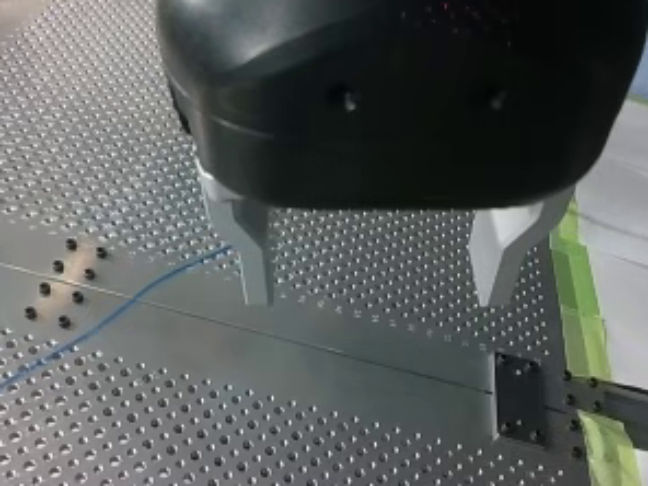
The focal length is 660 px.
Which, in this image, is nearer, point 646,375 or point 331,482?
point 331,482

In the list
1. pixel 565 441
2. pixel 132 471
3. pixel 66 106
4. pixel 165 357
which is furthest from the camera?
pixel 66 106

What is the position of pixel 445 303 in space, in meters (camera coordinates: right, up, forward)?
(0.134, -0.067, 0.732)

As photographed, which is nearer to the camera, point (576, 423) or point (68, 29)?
point (576, 423)

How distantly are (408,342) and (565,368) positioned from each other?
17.6 cm

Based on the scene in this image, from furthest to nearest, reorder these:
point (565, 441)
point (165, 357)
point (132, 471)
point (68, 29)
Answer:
1. point (68, 29)
2. point (565, 441)
3. point (165, 357)
4. point (132, 471)

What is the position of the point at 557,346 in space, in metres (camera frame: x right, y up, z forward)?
(0.255, -0.114, 0.726)

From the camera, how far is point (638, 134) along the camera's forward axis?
43.33 inches

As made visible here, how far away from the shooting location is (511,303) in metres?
0.755

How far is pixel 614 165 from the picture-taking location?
3.348 ft

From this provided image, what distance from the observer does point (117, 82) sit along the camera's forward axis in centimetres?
86.5

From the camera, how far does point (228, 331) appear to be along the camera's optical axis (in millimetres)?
640

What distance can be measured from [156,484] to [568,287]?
52.4 cm

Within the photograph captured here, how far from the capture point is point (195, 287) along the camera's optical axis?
0.667 m

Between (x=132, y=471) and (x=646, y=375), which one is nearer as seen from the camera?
(x=132, y=471)

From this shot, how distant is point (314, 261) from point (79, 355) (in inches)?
10.32

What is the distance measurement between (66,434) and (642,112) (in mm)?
1046

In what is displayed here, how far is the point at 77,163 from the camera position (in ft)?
2.457

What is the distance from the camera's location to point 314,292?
0.699m

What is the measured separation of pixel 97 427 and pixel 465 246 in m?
0.466

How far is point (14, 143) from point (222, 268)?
28.0 cm

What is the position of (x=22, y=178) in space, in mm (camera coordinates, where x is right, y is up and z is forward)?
(-320, 68, 714)

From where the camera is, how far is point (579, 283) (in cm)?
80.5
